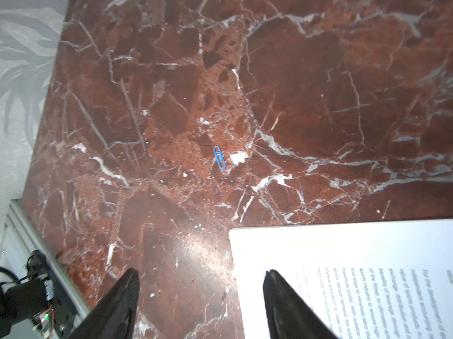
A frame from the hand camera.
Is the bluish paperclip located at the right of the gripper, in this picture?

yes

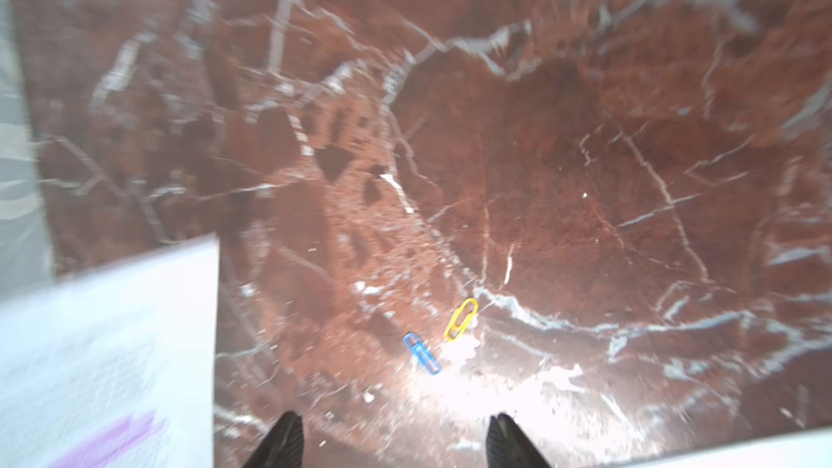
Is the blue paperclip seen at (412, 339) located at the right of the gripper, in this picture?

yes

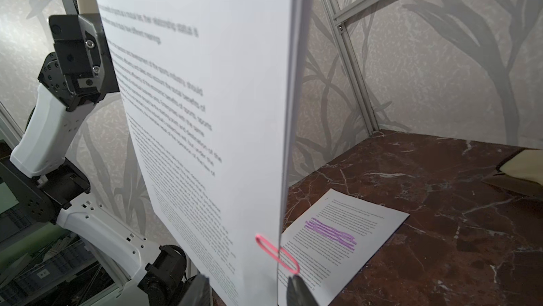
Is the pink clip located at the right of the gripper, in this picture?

yes

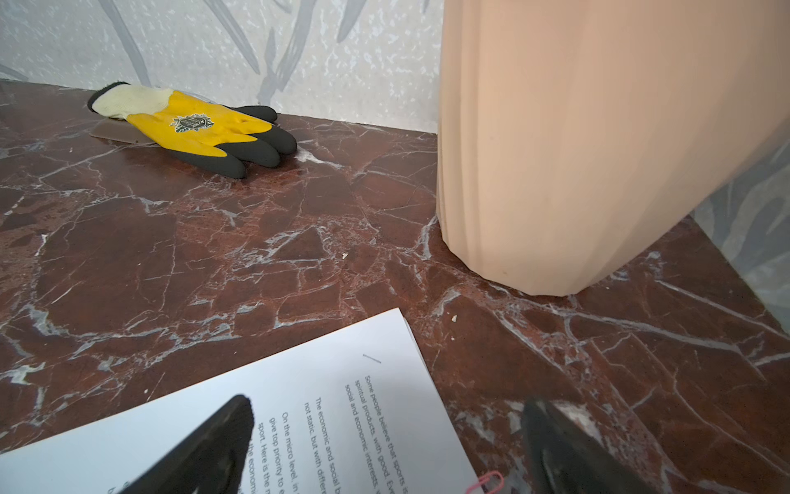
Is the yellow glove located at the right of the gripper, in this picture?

no

